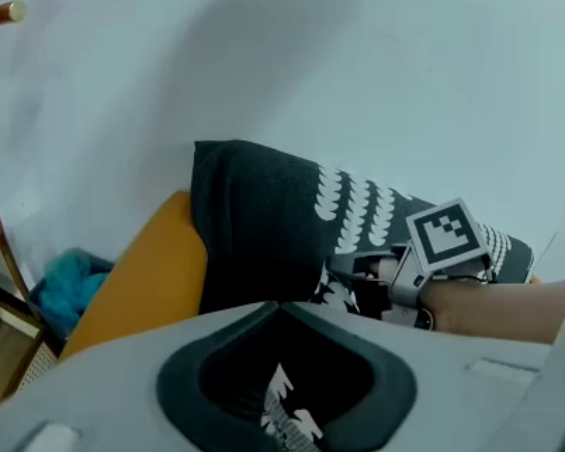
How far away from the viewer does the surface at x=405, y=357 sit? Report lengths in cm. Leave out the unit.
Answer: 6.2
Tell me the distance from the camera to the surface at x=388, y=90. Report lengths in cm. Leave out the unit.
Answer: 33.2
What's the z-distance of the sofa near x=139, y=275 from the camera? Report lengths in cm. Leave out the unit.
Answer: 19.0
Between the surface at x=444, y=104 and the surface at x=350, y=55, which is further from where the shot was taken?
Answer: surface at x=444, y=104
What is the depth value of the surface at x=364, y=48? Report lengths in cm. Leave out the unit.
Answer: 28.9
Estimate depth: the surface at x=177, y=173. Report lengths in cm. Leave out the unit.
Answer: 35.7
